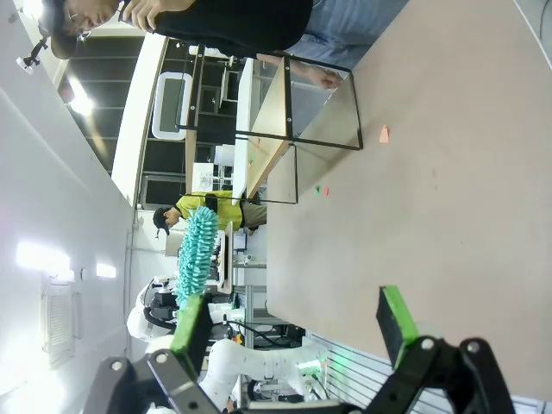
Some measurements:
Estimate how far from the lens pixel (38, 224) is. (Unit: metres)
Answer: 2.185 metres
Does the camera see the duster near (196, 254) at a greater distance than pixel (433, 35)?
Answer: Yes
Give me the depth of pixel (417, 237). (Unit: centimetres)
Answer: 42.8 centimetres
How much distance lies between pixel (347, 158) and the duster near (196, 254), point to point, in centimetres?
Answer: 44.0 centimetres
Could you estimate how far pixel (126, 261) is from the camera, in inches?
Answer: 193.9 inches
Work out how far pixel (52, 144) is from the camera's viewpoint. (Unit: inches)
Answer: 93.0 inches
